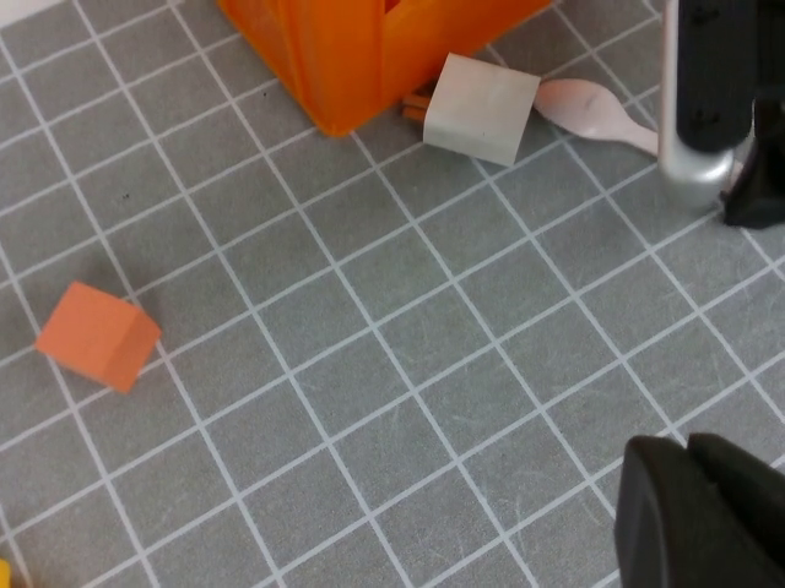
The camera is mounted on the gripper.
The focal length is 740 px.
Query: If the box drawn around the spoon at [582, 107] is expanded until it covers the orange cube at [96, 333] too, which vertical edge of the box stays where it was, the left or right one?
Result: right
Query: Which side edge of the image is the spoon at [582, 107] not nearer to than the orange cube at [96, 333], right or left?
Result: left
